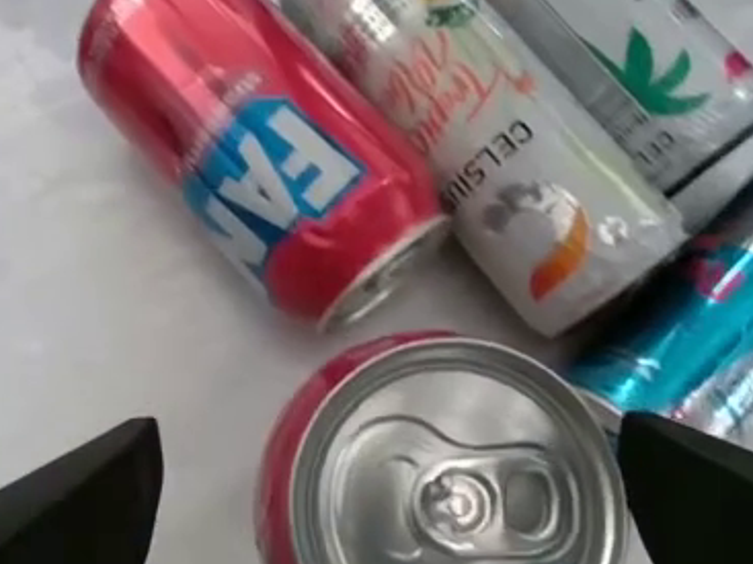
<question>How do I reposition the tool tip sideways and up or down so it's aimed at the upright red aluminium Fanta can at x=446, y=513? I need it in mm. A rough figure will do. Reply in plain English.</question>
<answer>Roughly 9 millimetres to the right and 8 millimetres down.</answer>
